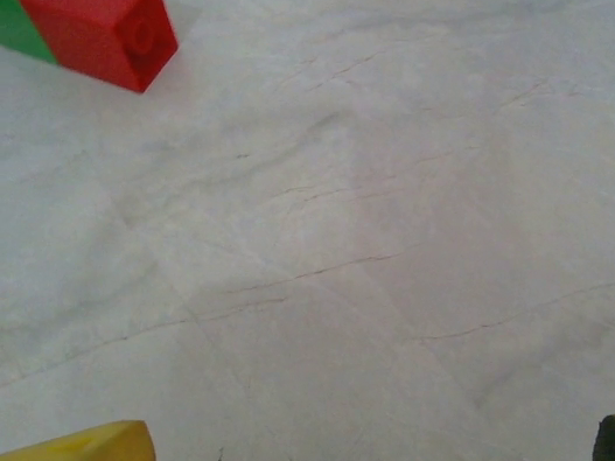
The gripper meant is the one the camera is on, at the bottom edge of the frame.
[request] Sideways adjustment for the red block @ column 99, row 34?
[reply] 0.101 metres to the left.
